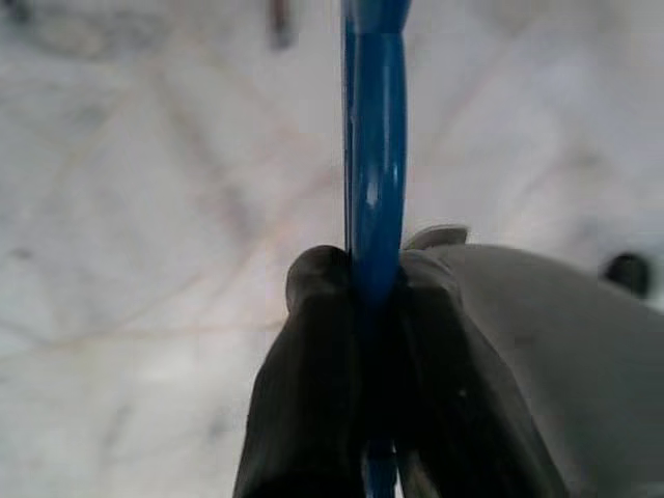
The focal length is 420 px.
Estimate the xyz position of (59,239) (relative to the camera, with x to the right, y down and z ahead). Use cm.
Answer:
(-49.5, -1.9, 74.2)

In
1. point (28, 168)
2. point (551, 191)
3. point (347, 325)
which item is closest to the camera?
point (347, 325)

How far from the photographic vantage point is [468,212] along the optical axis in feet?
1.925

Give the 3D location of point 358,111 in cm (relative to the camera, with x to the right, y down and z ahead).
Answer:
(0.3, -2.2, 6.7)

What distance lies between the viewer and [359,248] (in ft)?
0.231

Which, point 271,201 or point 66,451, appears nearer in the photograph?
point 271,201

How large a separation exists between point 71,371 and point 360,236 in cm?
88.6

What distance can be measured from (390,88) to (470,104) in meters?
0.561

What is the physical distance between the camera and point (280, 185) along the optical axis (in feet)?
1.981

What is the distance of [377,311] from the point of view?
0.239 ft

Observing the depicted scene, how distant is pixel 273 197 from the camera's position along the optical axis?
607mm

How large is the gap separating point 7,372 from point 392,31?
1009 mm

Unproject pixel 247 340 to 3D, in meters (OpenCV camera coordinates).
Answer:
(-0.138, 0.138, 0.638)

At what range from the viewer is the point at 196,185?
62.1cm

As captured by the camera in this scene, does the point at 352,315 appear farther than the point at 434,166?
No

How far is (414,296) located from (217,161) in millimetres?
588

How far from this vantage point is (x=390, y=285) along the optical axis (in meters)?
0.073

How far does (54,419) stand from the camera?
0.793 m

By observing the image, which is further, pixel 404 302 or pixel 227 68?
pixel 227 68

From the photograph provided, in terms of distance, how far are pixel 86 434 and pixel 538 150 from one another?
35.70 inches

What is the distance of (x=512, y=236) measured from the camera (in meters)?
0.587

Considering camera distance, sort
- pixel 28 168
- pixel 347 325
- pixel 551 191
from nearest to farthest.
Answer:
pixel 347 325 → pixel 551 191 → pixel 28 168
